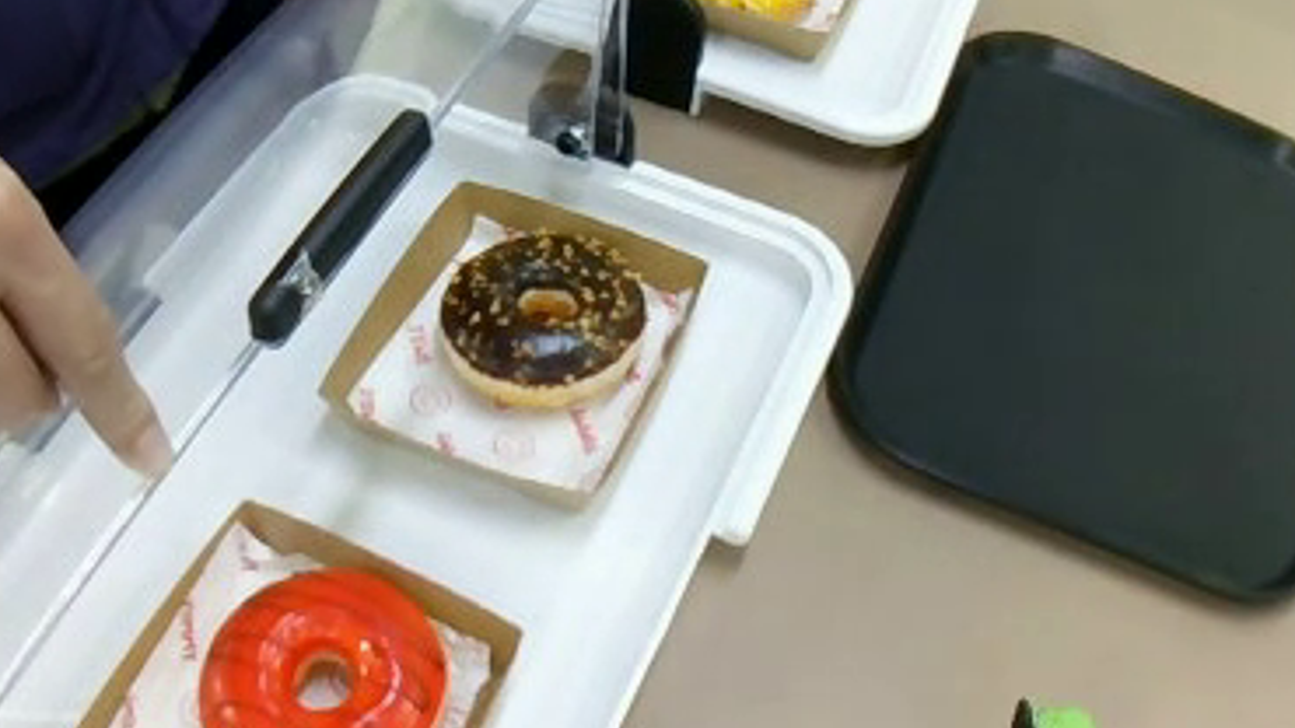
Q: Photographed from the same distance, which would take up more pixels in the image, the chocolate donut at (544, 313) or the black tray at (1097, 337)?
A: The black tray.
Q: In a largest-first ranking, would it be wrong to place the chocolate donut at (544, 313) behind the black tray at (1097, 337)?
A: No.
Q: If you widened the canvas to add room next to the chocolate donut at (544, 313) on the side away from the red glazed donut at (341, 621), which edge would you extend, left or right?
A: Right.
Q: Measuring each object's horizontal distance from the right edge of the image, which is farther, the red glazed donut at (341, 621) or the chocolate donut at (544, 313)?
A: The red glazed donut.
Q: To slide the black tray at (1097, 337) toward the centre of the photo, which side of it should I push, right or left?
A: Right.
